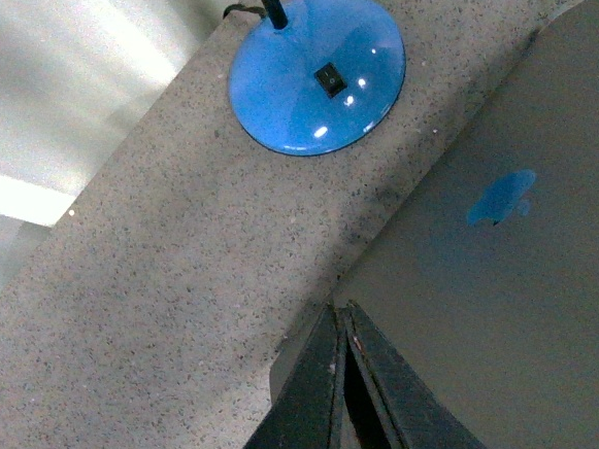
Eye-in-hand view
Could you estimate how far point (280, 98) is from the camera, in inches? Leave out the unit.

12.2

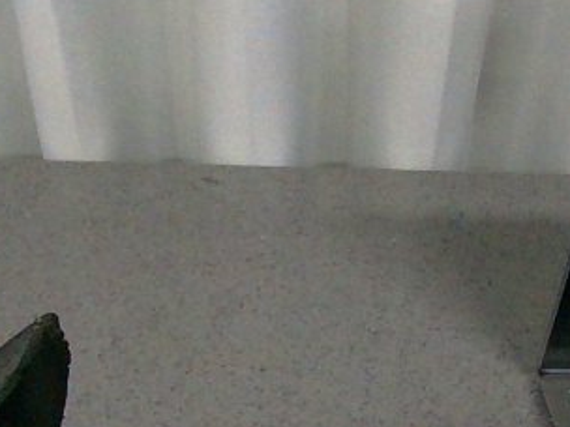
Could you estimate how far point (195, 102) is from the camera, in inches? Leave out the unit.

24.4

